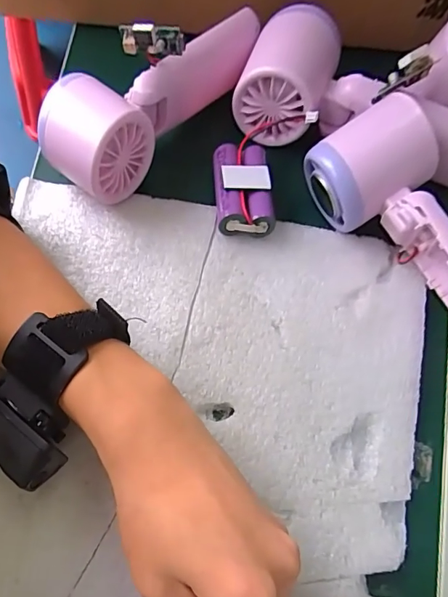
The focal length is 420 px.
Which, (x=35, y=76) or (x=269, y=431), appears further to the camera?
(x=35, y=76)

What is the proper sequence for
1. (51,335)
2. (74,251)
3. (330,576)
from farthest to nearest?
1. (74,251)
2. (330,576)
3. (51,335)

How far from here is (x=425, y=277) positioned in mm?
314

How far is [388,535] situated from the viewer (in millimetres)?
234

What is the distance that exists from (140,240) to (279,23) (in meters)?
0.162

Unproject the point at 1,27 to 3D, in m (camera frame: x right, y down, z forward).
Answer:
(-0.664, -0.749, 1.367)

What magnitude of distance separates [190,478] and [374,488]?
134 millimetres

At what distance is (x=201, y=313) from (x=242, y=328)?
0.028 metres

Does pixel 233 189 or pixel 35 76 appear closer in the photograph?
pixel 233 189

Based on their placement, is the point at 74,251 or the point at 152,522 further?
the point at 74,251

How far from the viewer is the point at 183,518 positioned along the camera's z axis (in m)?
0.154

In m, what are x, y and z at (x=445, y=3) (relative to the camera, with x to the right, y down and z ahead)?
(0.139, -0.184, 0.389)

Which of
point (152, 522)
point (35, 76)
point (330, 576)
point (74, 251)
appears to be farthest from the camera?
point (35, 76)

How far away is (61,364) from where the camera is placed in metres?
0.182

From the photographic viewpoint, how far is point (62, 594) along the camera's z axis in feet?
0.604

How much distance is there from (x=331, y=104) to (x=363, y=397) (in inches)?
7.61

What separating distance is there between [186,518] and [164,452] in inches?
1.15

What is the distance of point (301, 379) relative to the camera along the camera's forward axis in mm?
270

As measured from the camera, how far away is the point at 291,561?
0.517 feet

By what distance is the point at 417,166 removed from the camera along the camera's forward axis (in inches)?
12.01

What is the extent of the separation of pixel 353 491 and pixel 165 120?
0.881 feet

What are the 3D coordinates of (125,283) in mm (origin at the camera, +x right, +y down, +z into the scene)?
(-65, -7, 278)

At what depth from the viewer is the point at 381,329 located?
295 millimetres
